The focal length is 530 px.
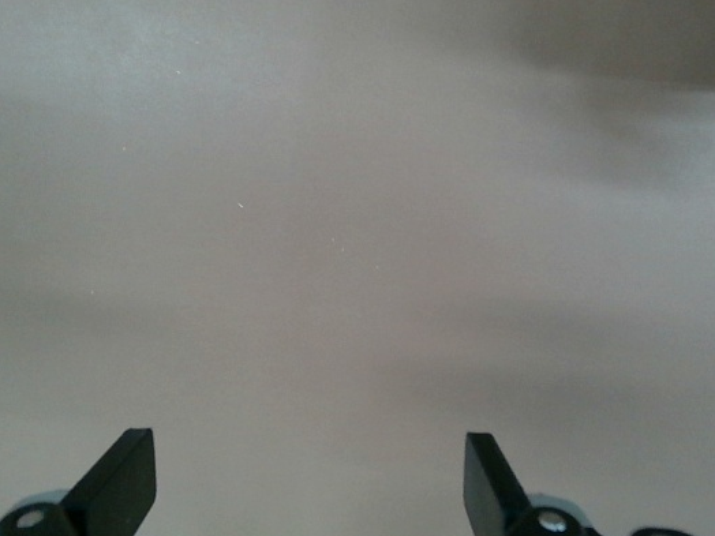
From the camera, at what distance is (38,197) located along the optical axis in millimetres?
542

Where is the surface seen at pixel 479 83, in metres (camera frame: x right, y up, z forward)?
(0.120, 0.182, 0.517)

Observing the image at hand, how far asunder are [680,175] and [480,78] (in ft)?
0.744

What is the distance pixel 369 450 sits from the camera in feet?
1.967

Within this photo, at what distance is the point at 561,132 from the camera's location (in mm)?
526

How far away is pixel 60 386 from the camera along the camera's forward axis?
0.586m

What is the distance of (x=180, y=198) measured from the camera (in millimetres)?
542

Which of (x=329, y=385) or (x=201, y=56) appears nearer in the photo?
(x=201, y=56)

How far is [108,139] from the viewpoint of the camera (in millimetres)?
530

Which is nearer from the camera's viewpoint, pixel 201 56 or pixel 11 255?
pixel 201 56

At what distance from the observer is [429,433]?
0.594m

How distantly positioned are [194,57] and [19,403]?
43.0 centimetres

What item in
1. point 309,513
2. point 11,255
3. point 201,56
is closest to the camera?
point 201,56

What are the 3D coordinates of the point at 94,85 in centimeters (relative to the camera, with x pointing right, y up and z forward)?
(-26.4, 18.4, 51.9)

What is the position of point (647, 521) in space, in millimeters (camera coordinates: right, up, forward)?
(334, -292, 615)

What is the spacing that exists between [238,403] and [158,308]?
13.5 centimetres

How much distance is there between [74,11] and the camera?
504mm

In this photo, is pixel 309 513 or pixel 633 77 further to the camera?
pixel 309 513

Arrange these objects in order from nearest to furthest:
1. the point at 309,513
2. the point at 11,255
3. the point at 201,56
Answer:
the point at 201,56 < the point at 11,255 < the point at 309,513

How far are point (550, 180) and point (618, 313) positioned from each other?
0.531ft

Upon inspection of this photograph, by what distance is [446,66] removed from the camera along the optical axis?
0.513 metres

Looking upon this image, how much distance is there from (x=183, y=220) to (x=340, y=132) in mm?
186

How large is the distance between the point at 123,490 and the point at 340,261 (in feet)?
1.415
